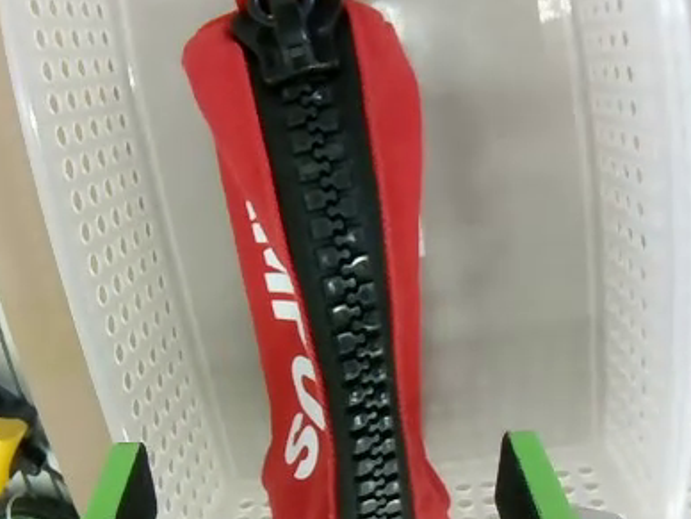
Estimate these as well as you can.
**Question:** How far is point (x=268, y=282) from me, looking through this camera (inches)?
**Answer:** Maybe 7.5 in.

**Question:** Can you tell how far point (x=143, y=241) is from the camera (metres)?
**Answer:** Its depth is about 0.260 m.

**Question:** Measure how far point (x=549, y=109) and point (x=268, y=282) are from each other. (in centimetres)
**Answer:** Roughly 14.2 cm in a straight line.

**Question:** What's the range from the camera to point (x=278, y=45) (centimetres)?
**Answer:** I'd estimate 17.2 cm.

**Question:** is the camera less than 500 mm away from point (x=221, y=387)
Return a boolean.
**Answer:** True

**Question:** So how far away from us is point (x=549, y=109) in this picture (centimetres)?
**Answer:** 25.4 cm, roughly.

